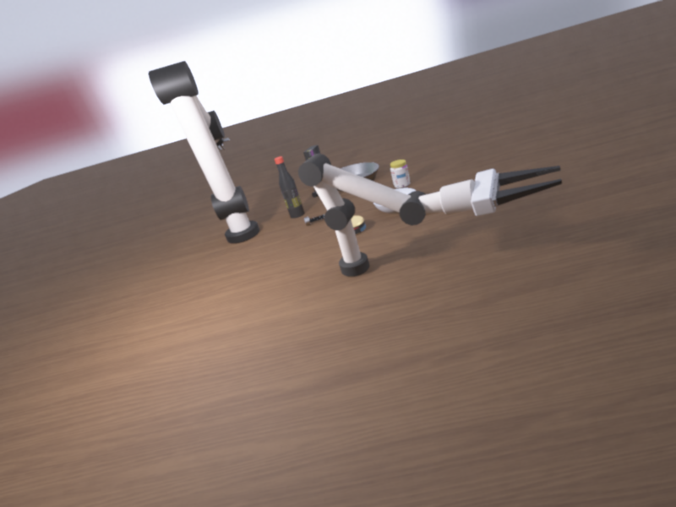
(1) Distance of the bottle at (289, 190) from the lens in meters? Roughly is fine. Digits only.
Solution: 1.4
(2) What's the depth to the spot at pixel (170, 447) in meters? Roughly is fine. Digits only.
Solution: 0.7
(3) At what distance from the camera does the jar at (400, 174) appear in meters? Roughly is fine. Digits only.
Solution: 1.5
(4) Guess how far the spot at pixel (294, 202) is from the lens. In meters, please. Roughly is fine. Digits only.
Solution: 1.5
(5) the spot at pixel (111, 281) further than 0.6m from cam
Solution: yes
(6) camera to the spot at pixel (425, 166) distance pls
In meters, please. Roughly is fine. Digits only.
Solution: 1.6
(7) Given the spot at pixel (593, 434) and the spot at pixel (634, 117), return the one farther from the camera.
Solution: spot at pixel (634, 117)
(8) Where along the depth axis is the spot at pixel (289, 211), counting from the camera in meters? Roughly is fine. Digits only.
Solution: 1.5
